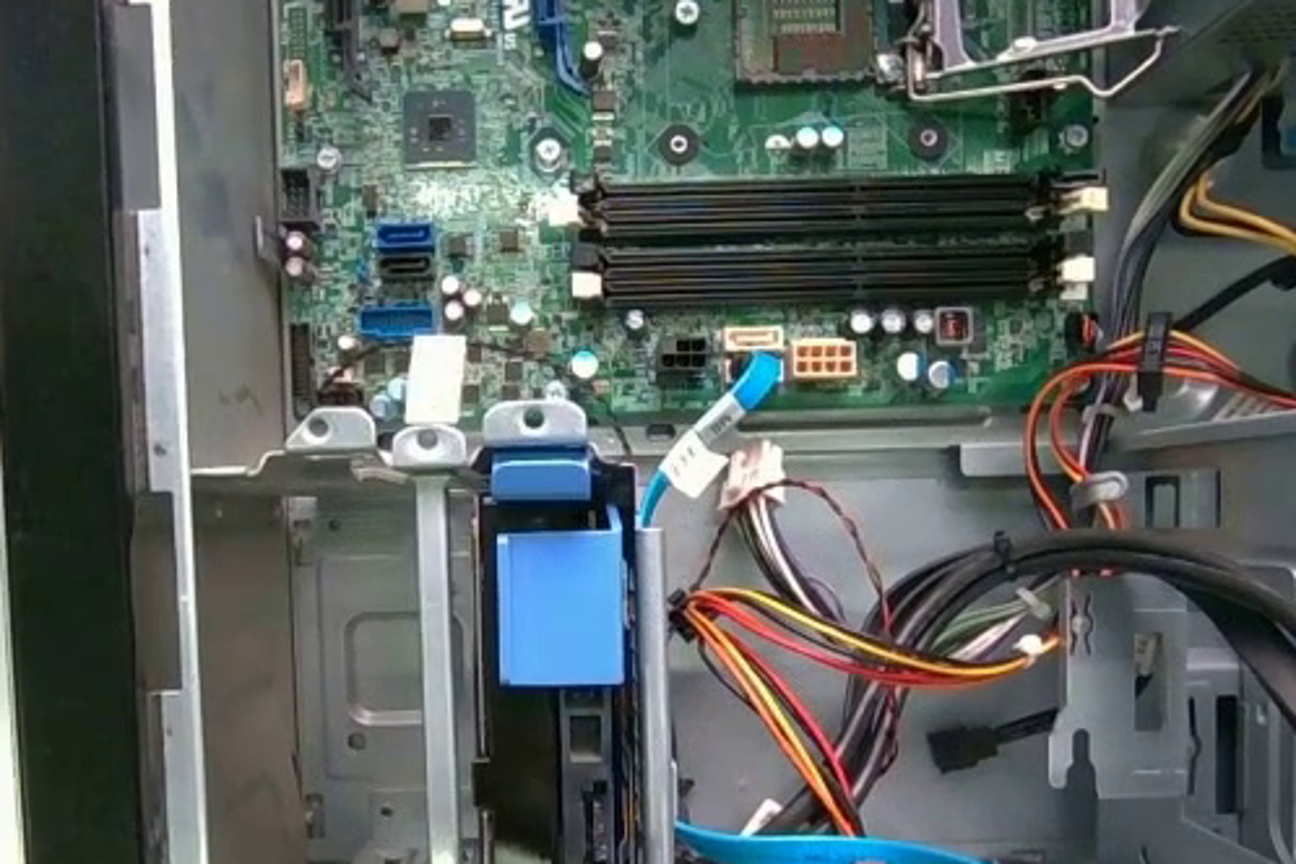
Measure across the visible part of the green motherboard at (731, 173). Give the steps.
Actual span ≈ 23.5 cm
Endpoints: (282, 173), (1086, 173)
Apparent span = 1086 - 282 = 804 px
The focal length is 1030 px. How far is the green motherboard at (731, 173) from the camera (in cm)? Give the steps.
Distance = focal length * actual span / apparent span = 1030 * 23.5 / 804 = 30.1 cm
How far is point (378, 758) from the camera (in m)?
0.332
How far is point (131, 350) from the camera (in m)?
0.161
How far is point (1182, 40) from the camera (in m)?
0.277
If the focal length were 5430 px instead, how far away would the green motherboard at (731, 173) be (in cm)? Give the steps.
Distance = focal length * actual span / apparent span = 5430 * 23.5 / 804 = 158.7 cm
